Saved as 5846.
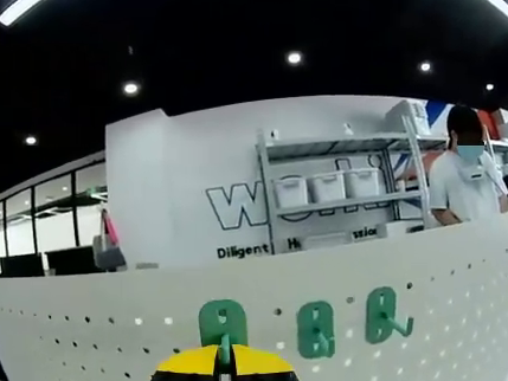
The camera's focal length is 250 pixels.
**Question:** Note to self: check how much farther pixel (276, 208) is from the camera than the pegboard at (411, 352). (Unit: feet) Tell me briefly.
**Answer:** 6.2 feet, approximately.

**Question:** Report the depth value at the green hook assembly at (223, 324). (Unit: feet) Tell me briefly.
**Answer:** Around 0.4 feet.

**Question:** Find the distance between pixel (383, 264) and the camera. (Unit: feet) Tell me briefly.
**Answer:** Approximately 0.5 feet.

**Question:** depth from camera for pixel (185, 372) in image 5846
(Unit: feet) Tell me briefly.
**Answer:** 0.2 feet, roughly.

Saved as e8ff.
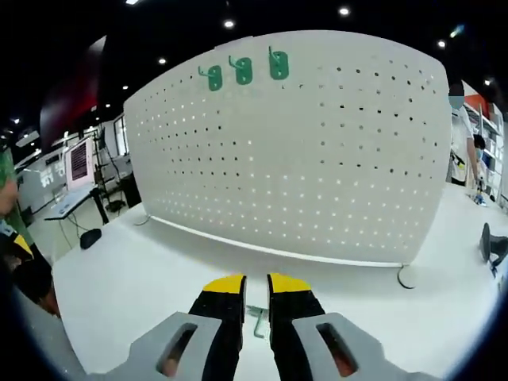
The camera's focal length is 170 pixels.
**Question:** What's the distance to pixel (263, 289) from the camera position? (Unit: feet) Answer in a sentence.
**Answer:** I'd estimate 0.8 feet.

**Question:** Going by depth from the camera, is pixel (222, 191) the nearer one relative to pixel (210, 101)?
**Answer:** no

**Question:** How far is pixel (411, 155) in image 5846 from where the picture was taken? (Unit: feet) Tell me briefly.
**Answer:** Roughly 8.7 feet from the viewpoint.

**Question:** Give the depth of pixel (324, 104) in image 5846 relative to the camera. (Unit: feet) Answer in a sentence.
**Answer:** Pixel (324, 104) in image 5846 sits about 9.1 feet away.

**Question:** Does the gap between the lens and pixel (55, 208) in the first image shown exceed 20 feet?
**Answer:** no

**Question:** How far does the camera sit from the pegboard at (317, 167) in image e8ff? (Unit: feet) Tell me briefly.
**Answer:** Roughly 0.7 feet from the viewpoint.

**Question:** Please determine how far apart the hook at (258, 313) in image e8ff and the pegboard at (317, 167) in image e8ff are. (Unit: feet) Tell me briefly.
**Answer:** Close to 0.7 feet.

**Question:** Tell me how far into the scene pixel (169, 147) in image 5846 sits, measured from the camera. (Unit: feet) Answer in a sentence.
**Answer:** Its depth is about 8.7 feet.

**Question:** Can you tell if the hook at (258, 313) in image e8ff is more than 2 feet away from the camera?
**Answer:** no

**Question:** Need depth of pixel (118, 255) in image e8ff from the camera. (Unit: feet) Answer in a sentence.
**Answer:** The depth is 0.9 feet.

